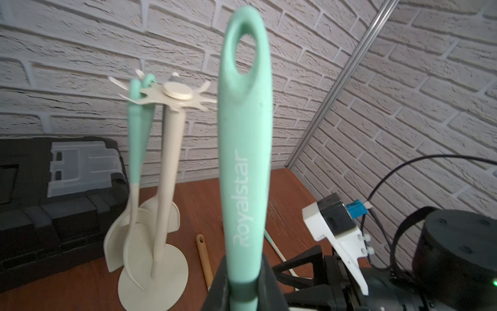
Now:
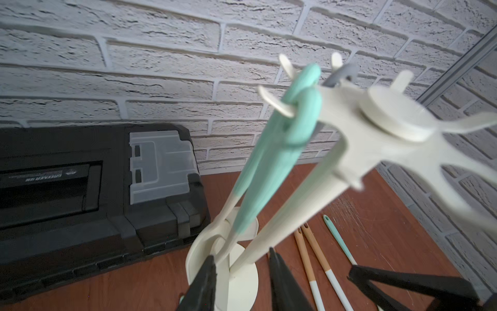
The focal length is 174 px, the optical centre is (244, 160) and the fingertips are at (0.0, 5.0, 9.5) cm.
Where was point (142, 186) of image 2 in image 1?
[61, 182]
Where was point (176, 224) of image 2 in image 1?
[96, 214]
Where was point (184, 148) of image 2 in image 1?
[110, 154]
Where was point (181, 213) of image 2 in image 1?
[102, 204]
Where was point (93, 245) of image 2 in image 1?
[1, 236]
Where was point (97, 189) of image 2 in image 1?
[11, 187]
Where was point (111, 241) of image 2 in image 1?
[22, 231]
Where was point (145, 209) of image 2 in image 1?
[63, 201]
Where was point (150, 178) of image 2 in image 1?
[71, 176]
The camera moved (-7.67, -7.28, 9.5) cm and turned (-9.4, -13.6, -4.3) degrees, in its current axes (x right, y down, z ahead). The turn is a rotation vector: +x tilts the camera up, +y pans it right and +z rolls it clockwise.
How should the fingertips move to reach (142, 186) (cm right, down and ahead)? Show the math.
In image 1: (61, 182)
Lens distortion: small
With the camera's turn undone = (61, 182) rotated by (9.4, 13.6, 4.3) degrees = (132, 142)
Parallax in y = 142 - 186 = -44 px
Pixels from centre = 142 - 160 = -18 px
Depth = (focal length × move down - pixels from centre × move ahead) / parallax = (174 × (-7.28) - (-18) × 9.5) / (-44) = (-1266.72 - (-171)) / (-44) = -1095.72 / (-44) = 24.9 cm
Right of the camera ≈ -14.6 cm
Down from the camera ≈ 3.4 cm
From the fingertips = (right, down, depth) - fingertips = (-14.6, 3.4, 24.9) - (0.0, 5.0, 9.5) = (-14.6, -1.6, 15.4) cm
Would the fingertips close on that exact spot? no
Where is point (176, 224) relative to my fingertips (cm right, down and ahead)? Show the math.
In image 1: (96, 214)
Lens distortion: small
With the camera's turn undone = (96, 214) rotated by (9.4, 13.6, 4.3) degrees = (157, 171)
Parallax in y = 171 - 224 = -53 px
Pixels from centre = 171 - 160 = 11 px
Depth = (focal length × move down - pixels from centre × move ahead) / parallax = (174 × (-7.28) - 11 × 9.5) / (-53) = (-1266.72 - 104.5) / (-53) = -1371.22 / (-53) = 25.9 cm
Right of the camera ≈ -10.0 cm
Down from the camera ≈ 8.8 cm
From the fingertips = (right, down, depth) - fingertips = (-10.0, 8.8, 25.9) - (0.0, 5.0, 9.5) = (-10.0, 3.8, 16.4) cm
Would the fingertips close on that exact spot? no
